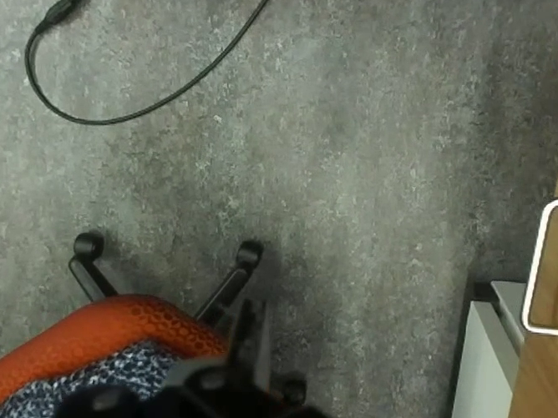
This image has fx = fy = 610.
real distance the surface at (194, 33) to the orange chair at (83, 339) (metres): 0.7
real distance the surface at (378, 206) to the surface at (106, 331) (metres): 0.6
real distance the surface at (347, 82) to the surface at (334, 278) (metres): 0.4
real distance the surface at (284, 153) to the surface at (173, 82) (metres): 0.3
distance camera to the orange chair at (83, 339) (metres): 0.8
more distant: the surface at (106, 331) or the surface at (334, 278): surface at (334, 278)
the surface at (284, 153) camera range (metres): 1.3
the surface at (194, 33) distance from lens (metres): 1.2
